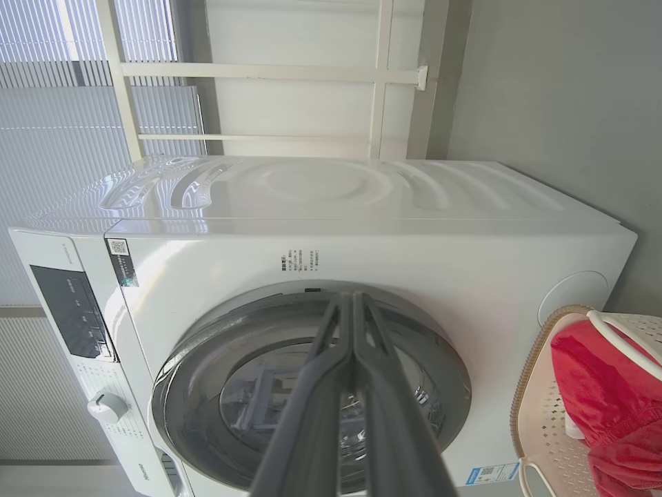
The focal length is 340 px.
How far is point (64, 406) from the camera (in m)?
1.594
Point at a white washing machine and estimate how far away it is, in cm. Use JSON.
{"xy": [190, 263], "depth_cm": 39.4}
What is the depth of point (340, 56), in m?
1.028
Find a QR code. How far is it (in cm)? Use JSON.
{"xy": [116, 244], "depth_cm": 37.8}
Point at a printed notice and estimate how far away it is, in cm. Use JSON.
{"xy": [301, 261], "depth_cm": 39.6}
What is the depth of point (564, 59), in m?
0.585
